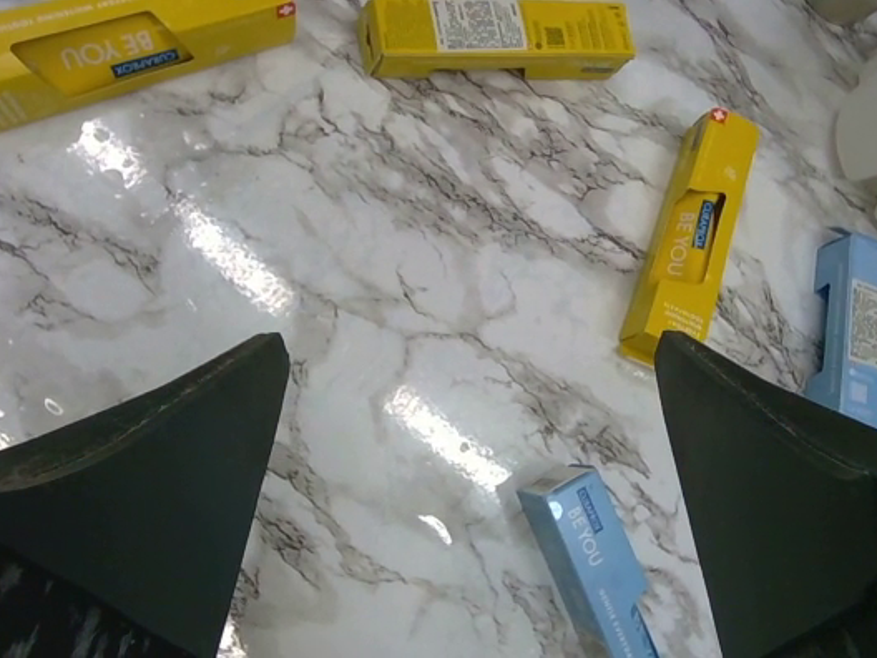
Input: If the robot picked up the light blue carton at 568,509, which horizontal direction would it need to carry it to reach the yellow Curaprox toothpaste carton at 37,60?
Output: left
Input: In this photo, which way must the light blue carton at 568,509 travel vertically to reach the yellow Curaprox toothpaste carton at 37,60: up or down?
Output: up
